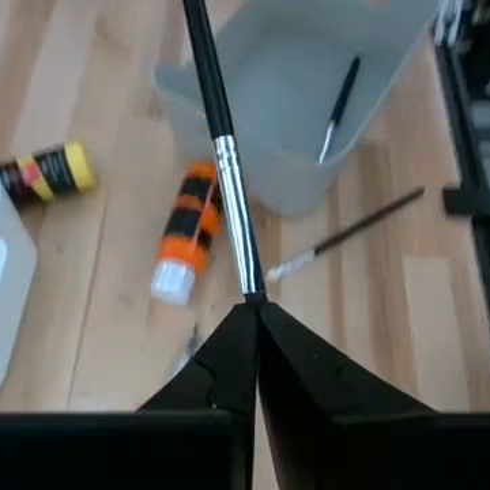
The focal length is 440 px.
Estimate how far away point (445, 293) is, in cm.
30.5
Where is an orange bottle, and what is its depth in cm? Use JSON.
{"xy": [196, 215], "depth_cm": 29.5}
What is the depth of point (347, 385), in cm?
6.5
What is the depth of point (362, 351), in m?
0.29
